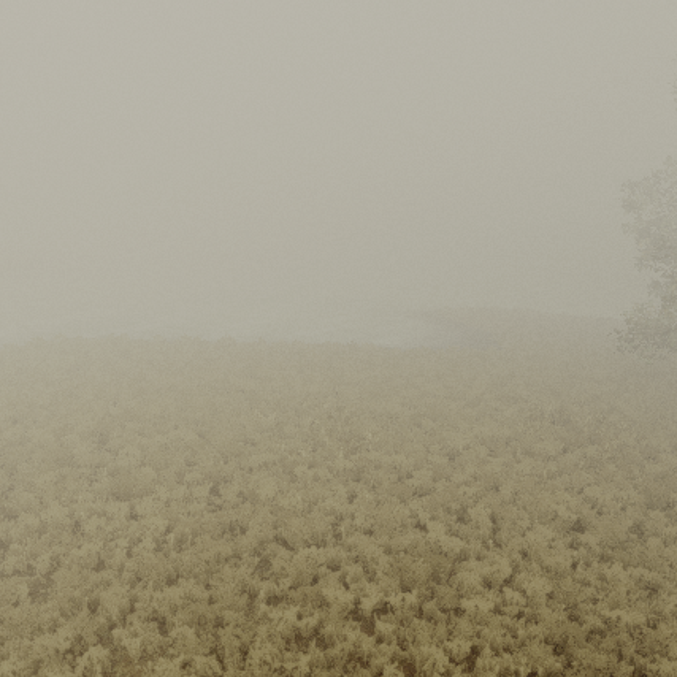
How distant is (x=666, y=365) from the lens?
2888 centimetres

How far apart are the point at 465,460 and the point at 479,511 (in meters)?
3.34

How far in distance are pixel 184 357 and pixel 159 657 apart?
17290 millimetres

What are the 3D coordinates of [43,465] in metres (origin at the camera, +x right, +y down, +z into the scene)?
(-7.41, 3.28, 12.97)

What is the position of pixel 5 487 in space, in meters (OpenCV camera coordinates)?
(-8.25, 3.79, 12.76)

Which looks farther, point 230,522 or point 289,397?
point 289,397

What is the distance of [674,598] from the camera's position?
28.5 ft

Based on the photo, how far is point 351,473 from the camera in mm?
13882

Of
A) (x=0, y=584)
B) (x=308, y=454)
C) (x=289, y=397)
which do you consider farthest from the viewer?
(x=289, y=397)

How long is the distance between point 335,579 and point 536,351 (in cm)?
2293

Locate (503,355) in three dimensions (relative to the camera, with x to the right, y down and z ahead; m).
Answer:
(9.11, 1.08, 27.45)

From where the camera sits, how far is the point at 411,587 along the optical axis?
9333 millimetres

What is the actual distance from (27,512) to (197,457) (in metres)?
4.02

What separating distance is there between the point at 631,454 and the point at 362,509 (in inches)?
375

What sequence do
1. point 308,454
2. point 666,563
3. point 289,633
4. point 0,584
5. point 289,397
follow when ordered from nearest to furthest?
point 289,633, point 0,584, point 666,563, point 308,454, point 289,397

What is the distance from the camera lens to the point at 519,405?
19.3 metres

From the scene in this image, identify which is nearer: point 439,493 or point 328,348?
point 439,493

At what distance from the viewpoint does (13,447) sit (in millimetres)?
14432

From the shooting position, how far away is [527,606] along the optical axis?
912 cm

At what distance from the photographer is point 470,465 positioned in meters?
13.8

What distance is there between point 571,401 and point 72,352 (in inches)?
866

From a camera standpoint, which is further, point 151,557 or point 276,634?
point 151,557
